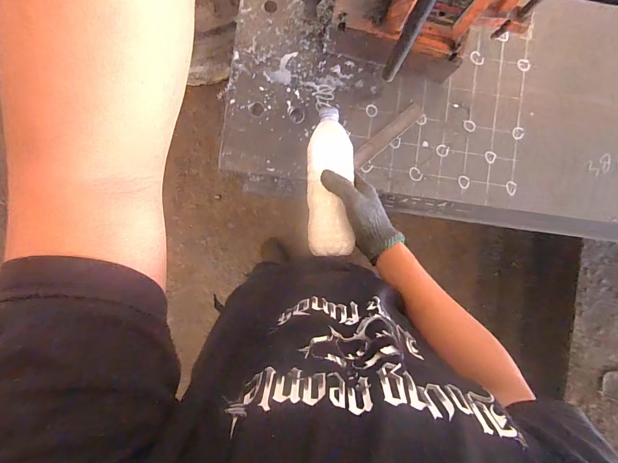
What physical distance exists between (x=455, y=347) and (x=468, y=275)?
3.730ft

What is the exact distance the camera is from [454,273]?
1.48 metres

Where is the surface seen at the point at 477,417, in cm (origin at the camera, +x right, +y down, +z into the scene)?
(12.4, 13.7, 25.1)

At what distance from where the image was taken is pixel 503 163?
2.254ft

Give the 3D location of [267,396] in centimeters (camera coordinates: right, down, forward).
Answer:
(-2.9, 11.5, 23.8)

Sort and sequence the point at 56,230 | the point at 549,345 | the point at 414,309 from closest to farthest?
the point at 56,230 < the point at 414,309 < the point at 549,345

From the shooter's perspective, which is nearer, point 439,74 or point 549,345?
point 439,74

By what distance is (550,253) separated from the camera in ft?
3.93

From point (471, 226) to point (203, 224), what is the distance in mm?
1107

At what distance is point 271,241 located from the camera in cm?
143.5

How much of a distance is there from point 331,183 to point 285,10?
15.81 inches

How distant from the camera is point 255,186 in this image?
39.75 inches

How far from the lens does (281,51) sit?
65.2 cm

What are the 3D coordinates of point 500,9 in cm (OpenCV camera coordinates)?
(30.6, -35.5, 54.4)

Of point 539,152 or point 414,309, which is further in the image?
point 539,152

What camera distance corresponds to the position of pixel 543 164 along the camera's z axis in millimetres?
692

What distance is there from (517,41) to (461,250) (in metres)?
0.92

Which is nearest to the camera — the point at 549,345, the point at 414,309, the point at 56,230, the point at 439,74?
the point at 56,230

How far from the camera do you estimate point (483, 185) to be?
26.72 inches

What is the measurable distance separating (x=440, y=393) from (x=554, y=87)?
2.428 ft

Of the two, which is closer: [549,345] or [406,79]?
[406,79]

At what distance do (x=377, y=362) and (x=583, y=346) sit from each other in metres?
1.21

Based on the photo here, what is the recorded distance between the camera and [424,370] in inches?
13.42
